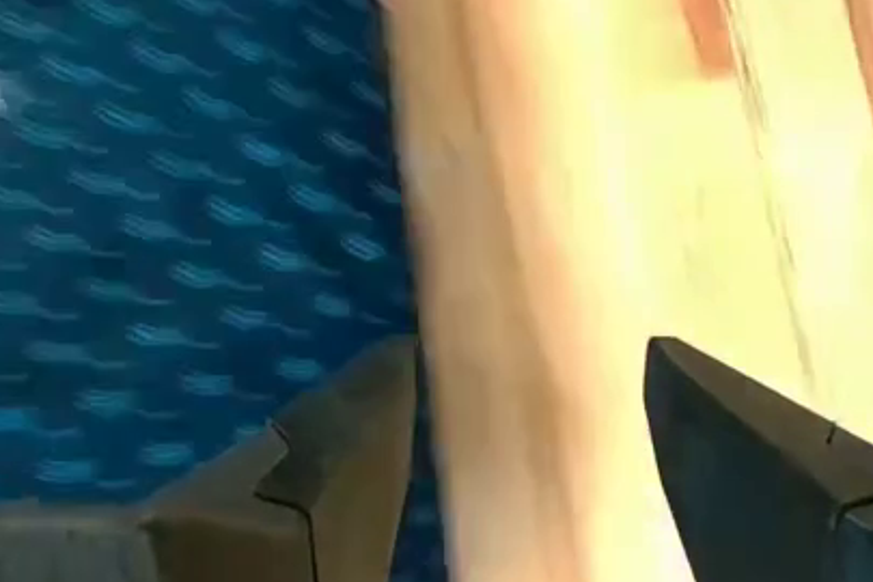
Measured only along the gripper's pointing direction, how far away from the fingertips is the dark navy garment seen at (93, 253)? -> ~7.5cm
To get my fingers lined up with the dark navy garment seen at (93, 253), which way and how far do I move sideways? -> left: 11.1cm
